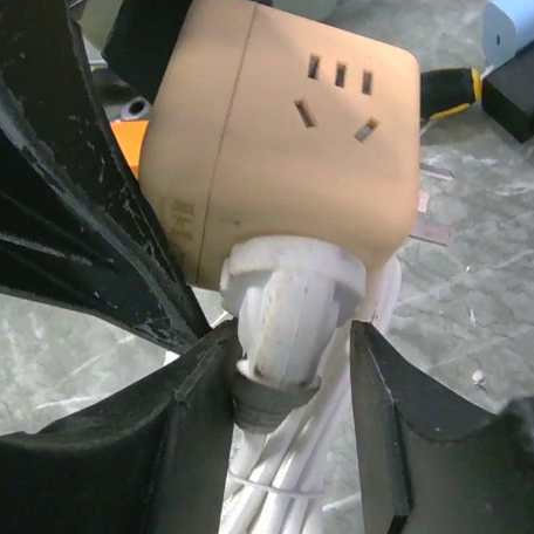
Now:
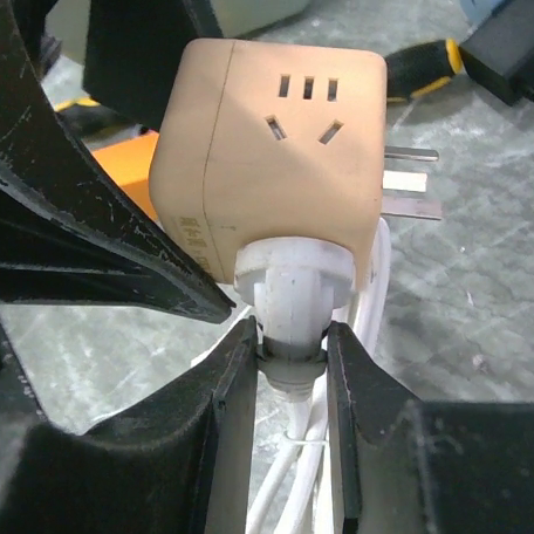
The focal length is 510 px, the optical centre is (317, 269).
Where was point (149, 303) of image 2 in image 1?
moved
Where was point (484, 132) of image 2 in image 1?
[494, 162]
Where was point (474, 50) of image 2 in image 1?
[498, 84]
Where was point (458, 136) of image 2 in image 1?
[470, 162]
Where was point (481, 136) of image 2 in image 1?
[492, 165]
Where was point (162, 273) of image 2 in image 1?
moved
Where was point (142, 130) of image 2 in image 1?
[134, 108]
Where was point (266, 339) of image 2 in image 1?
moved
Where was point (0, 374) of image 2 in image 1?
out of view
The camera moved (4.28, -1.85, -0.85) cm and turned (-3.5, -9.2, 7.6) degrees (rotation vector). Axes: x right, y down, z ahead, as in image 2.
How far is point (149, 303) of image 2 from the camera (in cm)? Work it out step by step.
Same point in image 1: it moved, so can't triangulate
Estimated depth ≈ 16.1 cm
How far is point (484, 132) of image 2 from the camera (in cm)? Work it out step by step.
Same point in image 1: (494, 162)
Lens distortion: small
With the camera's turn undone = (494, 162) rotated by (3.5, 9.2, -7.6) degrees = (576, 90)
Disparity in x = 576 − 484 = 92 px
Pixels from centre = 576 − 317 = 259 px
Depth = (focal length × move right − pixels from centre × move ahead) ÷ disparity = (510 × 4.28 − 259 × (-0.85)) ÷ 92 = (2182.8 − (-220.15)) ÷ 92 = 2402.95 ÷ 92 = 26.1 cm
